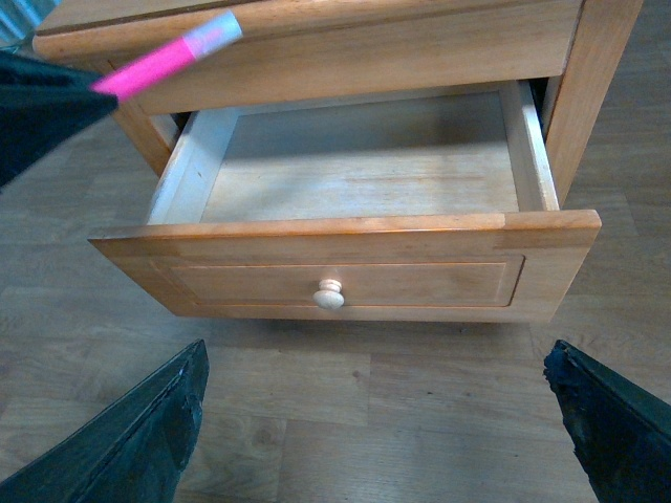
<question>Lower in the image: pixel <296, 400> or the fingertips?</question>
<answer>pixel <296, 400></answer>
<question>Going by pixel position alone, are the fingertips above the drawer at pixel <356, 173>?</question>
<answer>no</answer>
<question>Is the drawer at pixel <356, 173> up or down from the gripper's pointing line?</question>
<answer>down</answer>
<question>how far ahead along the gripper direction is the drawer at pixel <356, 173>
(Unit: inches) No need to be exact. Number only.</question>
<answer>14</answer>
